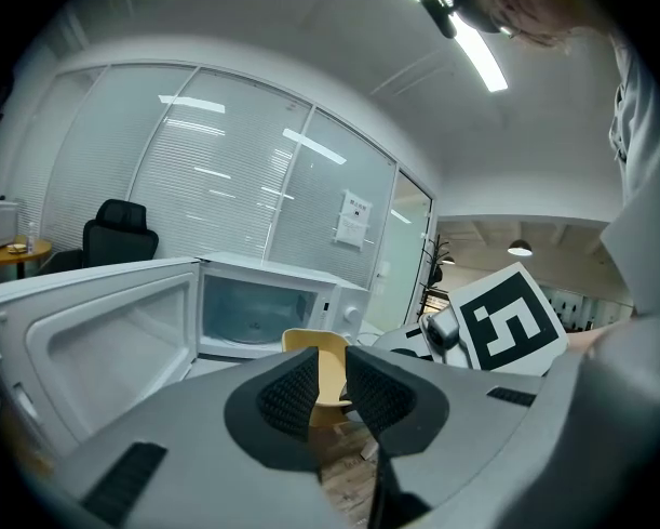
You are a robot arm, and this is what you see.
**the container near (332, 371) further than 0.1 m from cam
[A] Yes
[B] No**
A

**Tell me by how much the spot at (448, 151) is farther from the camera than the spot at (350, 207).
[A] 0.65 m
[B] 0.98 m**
A

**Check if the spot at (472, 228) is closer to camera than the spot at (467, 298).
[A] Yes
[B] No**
B

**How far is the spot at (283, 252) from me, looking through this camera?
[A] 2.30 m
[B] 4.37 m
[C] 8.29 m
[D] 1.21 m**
D

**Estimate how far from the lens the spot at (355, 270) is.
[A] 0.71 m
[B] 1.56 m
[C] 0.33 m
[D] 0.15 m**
B

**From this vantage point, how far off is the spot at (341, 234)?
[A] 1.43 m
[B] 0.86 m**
A

